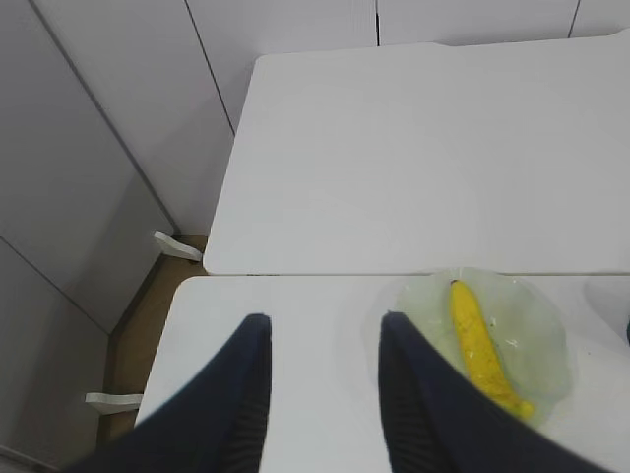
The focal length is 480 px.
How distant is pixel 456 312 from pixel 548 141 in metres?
0.397

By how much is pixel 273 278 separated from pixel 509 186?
0.406 metres

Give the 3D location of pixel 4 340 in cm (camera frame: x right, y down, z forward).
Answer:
(-66.6, 25.7, 104.3)

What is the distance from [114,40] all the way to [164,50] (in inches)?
4.47

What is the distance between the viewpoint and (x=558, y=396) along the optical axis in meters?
0.545

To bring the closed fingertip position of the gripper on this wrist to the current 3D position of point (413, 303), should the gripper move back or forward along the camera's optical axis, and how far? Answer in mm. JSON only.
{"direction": "forward", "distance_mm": 516}

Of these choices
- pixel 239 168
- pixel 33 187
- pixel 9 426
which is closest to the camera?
pixel 239 168

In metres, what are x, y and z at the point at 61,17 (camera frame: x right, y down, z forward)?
(-0.568, -0.451, 1.089)

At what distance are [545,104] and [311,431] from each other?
699 mm

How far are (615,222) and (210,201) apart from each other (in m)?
1.153

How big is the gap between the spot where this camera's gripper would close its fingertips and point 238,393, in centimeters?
4.2

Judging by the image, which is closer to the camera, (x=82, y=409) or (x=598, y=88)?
(x=598, y=88)

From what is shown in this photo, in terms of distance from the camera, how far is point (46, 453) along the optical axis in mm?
1085

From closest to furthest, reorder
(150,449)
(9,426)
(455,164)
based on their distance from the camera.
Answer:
1. (150,449)
2. (455,164)
3. (9,426)

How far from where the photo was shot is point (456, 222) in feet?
2.479

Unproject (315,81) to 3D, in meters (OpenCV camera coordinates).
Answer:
(-0.002, -0.297, 1.039)

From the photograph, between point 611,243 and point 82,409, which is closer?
point 611,243

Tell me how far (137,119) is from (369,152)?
2.430 ft

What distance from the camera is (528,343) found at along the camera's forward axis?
607 mm

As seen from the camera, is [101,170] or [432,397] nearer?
[432,397]

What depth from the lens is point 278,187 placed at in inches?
33.69

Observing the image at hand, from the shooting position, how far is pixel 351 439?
1.903ft

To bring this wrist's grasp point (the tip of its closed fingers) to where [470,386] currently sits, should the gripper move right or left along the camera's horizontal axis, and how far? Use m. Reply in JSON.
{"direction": "right", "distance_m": 0.025}

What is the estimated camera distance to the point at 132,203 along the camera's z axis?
1451 mm

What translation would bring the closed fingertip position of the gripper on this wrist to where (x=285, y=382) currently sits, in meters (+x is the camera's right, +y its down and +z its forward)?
(-0.042, 0.181, 0.514)

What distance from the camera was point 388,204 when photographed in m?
0.797

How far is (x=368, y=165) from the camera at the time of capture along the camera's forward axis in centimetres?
86.1
